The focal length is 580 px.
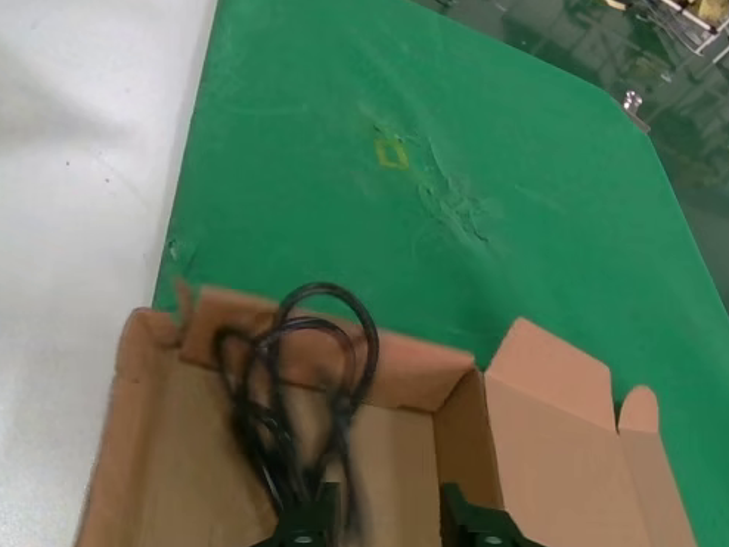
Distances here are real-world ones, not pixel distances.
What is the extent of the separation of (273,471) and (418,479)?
0.319 feet

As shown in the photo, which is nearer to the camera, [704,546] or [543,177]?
[704,546]

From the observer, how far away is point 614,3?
3.898m

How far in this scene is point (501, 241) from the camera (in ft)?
1.729

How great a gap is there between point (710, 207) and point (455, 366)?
9.906ft

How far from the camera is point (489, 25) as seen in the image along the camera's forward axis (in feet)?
9.564

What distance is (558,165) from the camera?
2.155 feet

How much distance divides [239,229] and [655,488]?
37.4 centimetres

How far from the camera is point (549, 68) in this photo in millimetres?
788

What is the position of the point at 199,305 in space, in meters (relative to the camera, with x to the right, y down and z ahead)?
(-0.086, 0.017, 0.300)

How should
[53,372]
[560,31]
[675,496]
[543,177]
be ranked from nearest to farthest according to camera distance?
[53,372] < [675,496] < [543,177] < [560,31]

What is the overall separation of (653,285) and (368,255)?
0.344 m

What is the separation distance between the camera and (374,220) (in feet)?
1.532

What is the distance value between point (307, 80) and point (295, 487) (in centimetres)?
37.0

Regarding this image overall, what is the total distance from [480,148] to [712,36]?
4.358 metres

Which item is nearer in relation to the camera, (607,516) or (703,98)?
(607,516)

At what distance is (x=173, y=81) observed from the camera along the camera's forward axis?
1.517ft

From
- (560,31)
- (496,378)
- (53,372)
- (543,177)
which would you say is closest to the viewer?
(53,372)

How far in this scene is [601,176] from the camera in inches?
27.19

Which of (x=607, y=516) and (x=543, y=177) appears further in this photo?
(x=543, y=177)

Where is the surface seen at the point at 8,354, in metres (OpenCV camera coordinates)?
(-0.186, 0.042, 0.294)

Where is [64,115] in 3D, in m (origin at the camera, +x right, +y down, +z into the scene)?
(-0.207, -0.109, 0.396)

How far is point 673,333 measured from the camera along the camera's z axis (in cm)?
57.6
